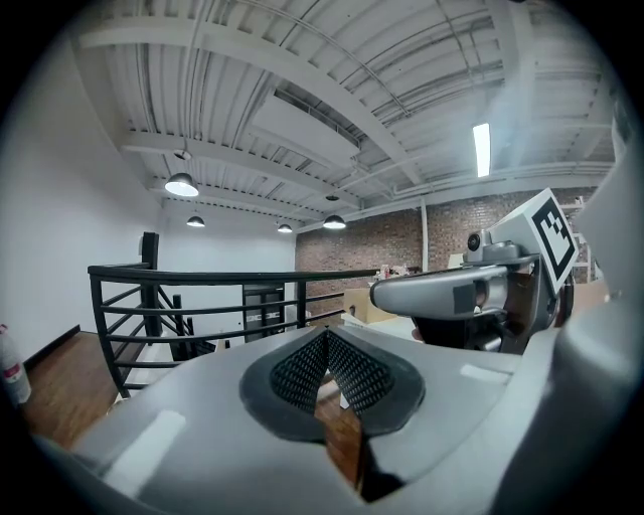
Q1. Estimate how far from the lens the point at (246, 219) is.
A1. 548.4 cm

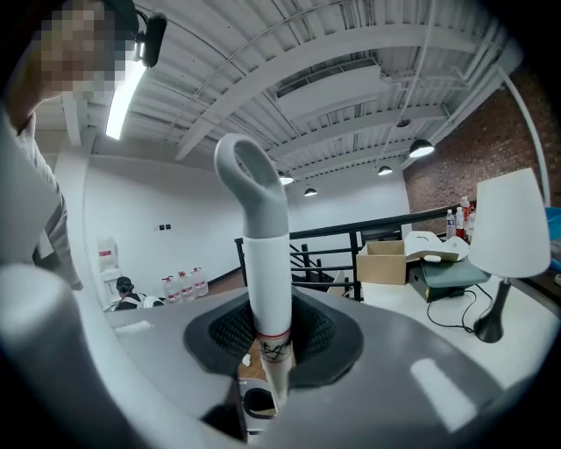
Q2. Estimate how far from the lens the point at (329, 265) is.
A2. 565.1 cm

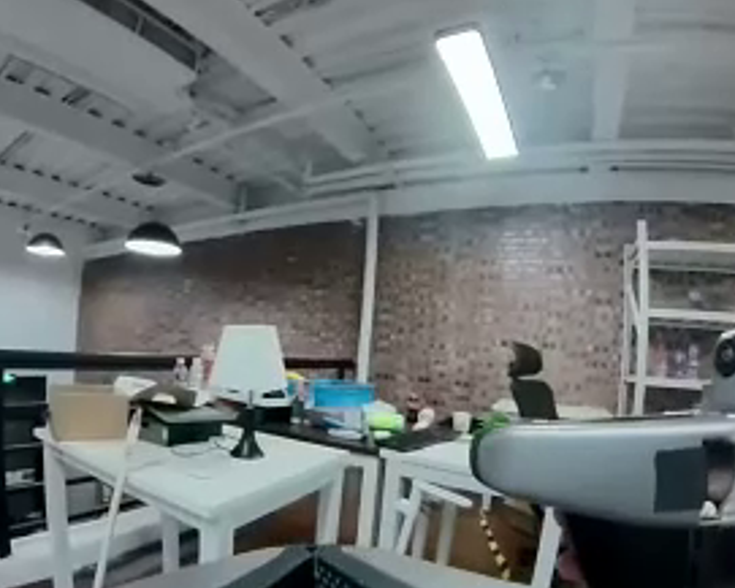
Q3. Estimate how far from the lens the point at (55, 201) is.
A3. 422.9 cm

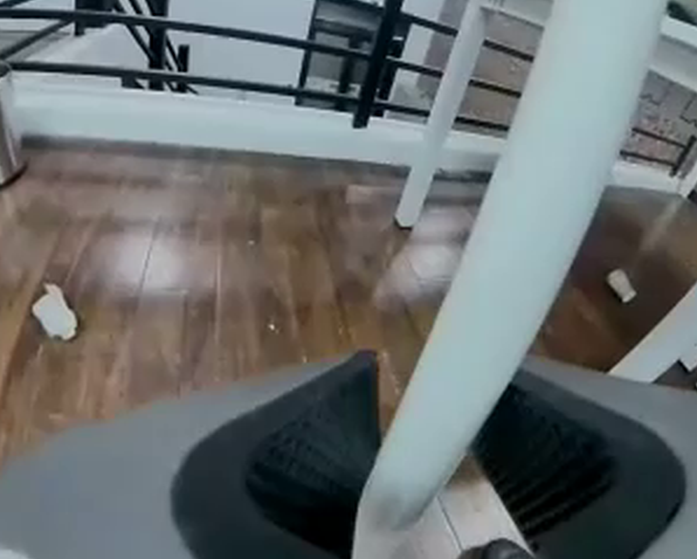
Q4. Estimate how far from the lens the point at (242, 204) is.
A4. 101.9 cm

